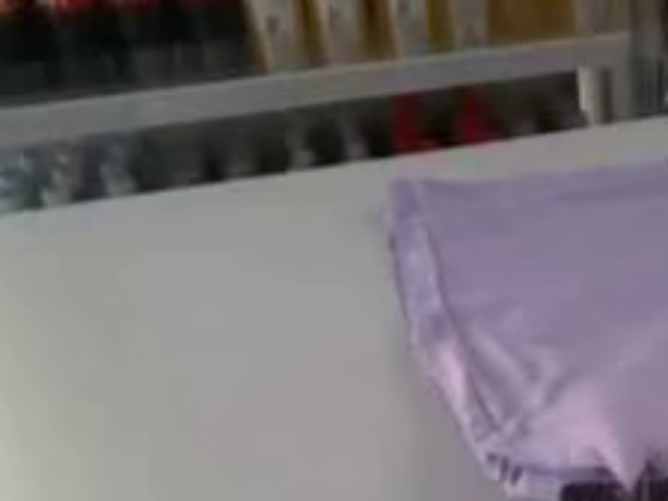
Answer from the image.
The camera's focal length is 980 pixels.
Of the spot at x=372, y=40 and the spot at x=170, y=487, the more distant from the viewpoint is the spot at x=372, y=40.
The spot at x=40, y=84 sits 116.1 cm from the camera.
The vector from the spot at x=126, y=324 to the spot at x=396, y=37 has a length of 71.8 cm.
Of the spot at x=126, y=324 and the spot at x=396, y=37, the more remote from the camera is the spot at x=396, y=37.
